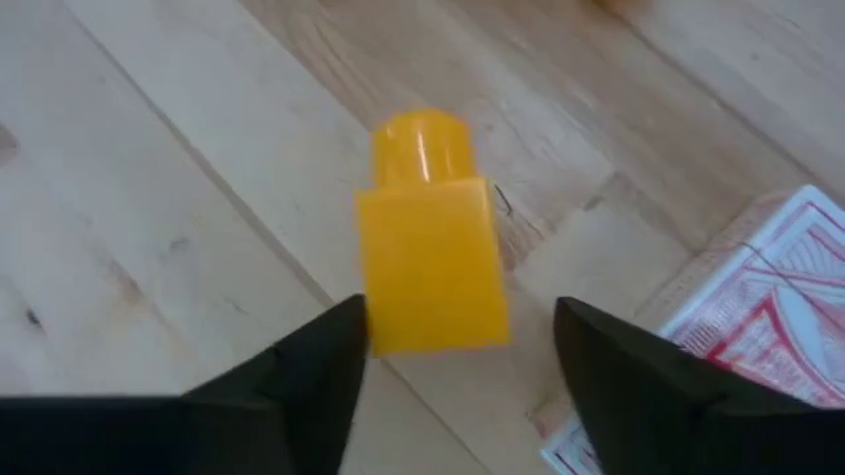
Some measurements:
the orange-yellow block at (429, 250) above/below tool axis (wrist cam) (mm; count up as positive): 20
the orange-yellow block at (429, 250) distance from lens (mm): 96
the orange-yellow block at (429, 250) lateral displacement (mm; positive means left): 9
